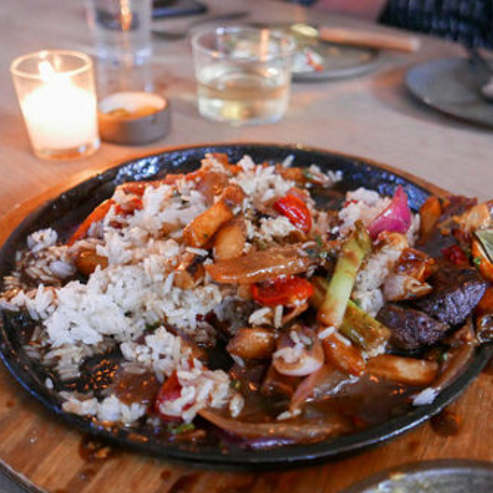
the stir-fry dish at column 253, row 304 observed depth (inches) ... 14.6
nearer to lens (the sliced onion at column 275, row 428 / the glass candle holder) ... sliced onion
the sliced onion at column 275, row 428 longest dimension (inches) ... 2.5
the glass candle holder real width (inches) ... 2.1
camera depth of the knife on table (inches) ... 28.2
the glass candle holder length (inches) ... 3.1
